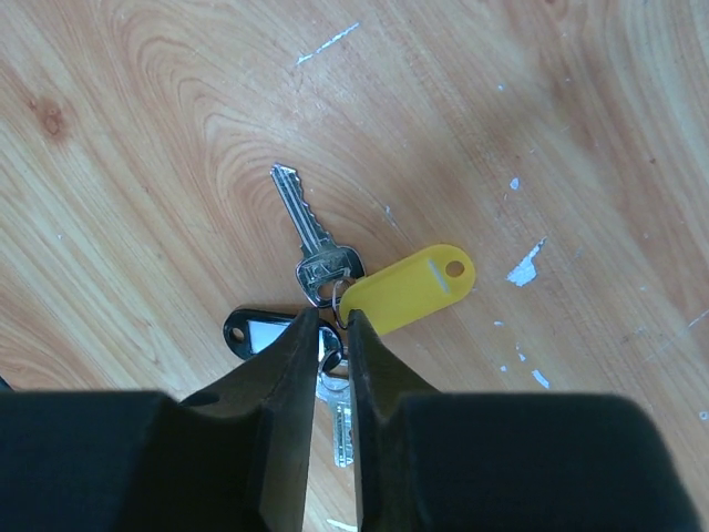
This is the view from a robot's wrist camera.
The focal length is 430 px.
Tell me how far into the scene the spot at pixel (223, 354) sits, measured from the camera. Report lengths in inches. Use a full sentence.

The spot at pixel (223, 354) is at a depth of 6.9in.

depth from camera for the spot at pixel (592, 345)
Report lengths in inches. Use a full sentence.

The distance between the lens and the spot at pixel (592, 345) is 5.7in.

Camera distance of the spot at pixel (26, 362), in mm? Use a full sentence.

From where the picture was taken, the spot at pixel (26, 362) is about 198mm away.

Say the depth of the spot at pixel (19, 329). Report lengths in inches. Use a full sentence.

The depth of the spot at pixel (19, 329) is 7.5in.

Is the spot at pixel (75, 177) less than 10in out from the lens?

yep

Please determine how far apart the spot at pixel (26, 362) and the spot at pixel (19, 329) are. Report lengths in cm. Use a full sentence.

The spot at pixel (19, 329) lies at a distance from the spot at pixel (26, 362) of about 1.8cm.

